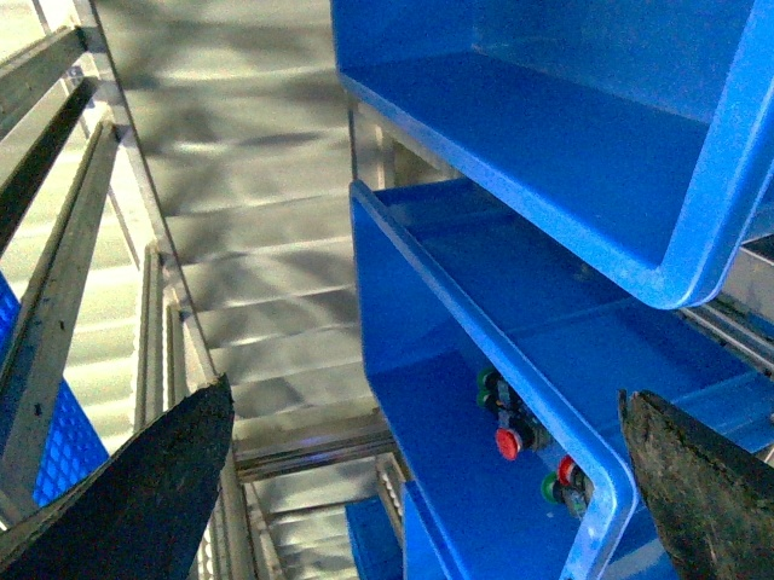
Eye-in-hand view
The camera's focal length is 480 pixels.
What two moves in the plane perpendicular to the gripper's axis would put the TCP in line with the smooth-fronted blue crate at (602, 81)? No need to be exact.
right by 176 millimetres; up by 24 millimetres
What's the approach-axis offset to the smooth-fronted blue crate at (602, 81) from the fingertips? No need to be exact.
371 millimetres
